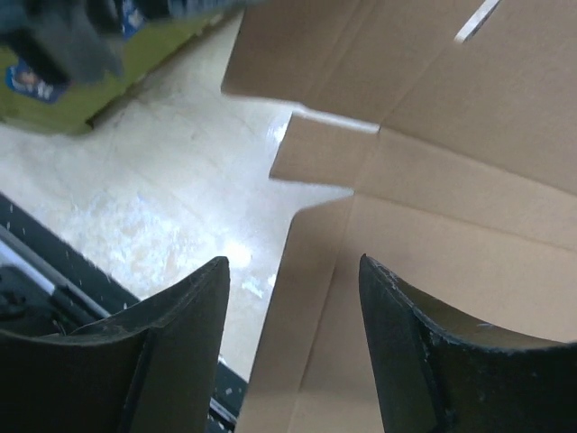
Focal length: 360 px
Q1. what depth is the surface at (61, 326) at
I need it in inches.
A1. It's roughly 12.9in from the lens.

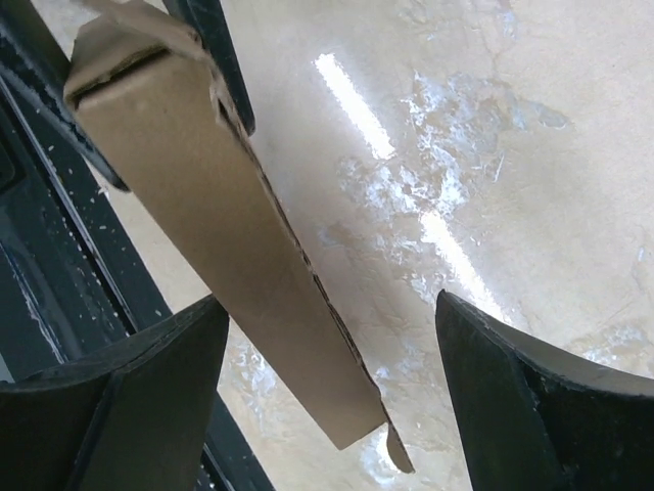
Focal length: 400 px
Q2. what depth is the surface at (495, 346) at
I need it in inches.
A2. It's roughly 3.7in from the lens.

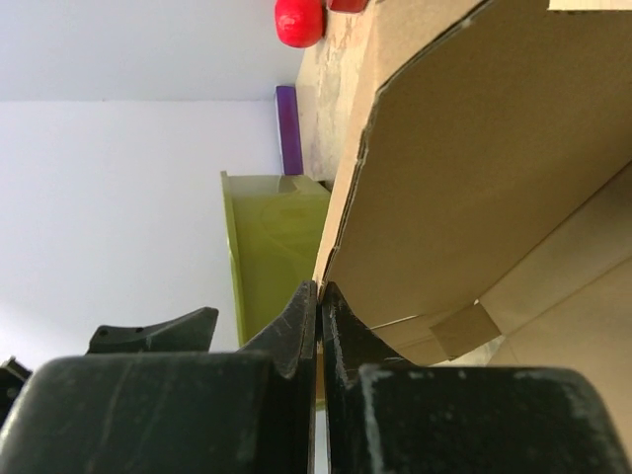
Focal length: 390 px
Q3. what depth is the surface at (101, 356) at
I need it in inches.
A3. It's roughly 1.4in from the lens.

